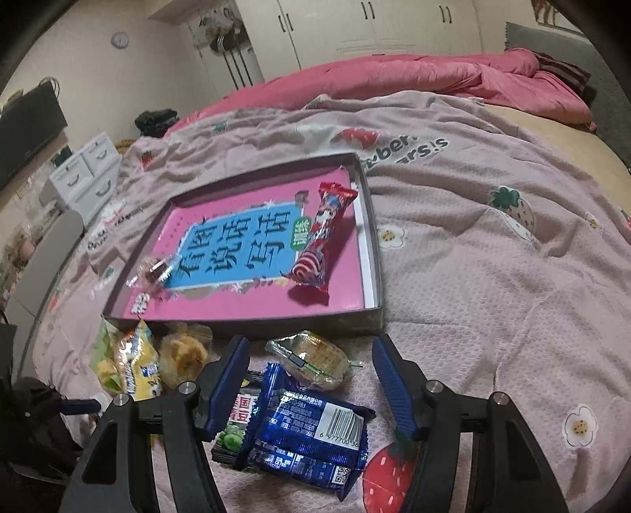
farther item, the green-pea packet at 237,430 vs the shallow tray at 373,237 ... the shallow tray
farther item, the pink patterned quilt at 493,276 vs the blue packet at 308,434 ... the pink patterned quilt
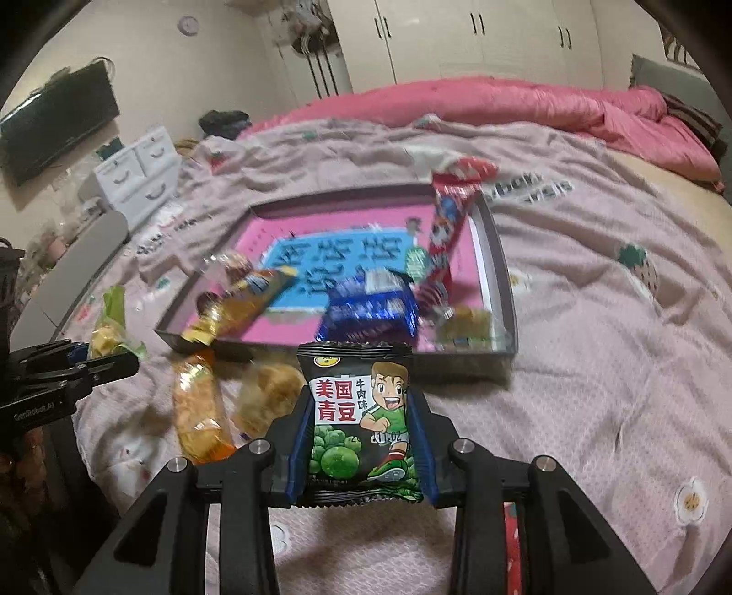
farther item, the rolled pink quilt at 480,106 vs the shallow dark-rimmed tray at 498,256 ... the rolled pink quilt
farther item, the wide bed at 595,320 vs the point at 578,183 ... the point at 578,183
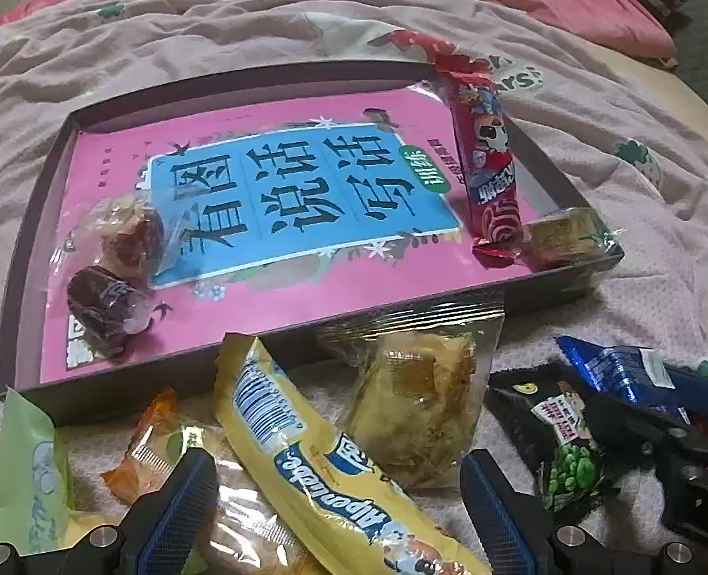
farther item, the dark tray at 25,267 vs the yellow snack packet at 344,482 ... the dark tray
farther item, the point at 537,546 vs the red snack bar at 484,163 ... the red snack bar at 484,163
